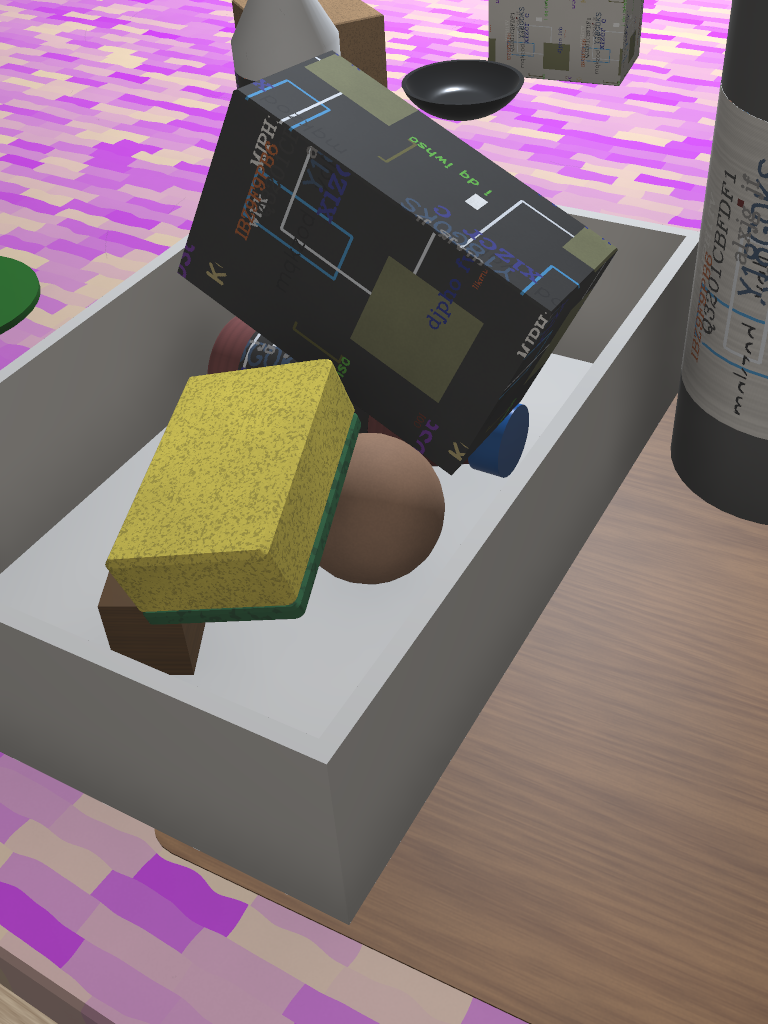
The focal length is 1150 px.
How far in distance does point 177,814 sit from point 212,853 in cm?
1.7

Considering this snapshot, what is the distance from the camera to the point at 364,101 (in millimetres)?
398

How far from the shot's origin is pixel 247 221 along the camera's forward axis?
1.298 ft

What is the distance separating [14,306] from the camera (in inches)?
23.65

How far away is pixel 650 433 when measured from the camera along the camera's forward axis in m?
0.49

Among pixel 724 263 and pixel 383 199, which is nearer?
pixel 383 199

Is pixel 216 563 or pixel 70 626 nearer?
pixel 216 563

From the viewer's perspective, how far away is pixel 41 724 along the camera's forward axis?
0.35m

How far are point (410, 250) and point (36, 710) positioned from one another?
0.18 meters

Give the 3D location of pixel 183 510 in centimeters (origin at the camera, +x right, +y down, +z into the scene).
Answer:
(-6.3, 0.0, 35.8)

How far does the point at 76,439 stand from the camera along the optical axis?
0.46 metres

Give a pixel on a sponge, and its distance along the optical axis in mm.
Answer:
[239,497], 353 mm

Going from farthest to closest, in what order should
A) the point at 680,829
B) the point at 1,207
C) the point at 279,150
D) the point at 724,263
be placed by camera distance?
1. the point at 1,207
2. the point at 724,263
3. the point at 279,150
4. the point at 680,829

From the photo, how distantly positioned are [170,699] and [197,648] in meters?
0.11

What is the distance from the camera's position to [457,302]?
370 millimetres

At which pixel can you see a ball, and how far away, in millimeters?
[384, 513], 392 millimeters

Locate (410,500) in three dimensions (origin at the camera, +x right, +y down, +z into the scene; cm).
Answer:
(0.9, -0.4, 39.6)

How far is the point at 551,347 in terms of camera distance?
41.9 centimetres

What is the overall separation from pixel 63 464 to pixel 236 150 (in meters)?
0.15
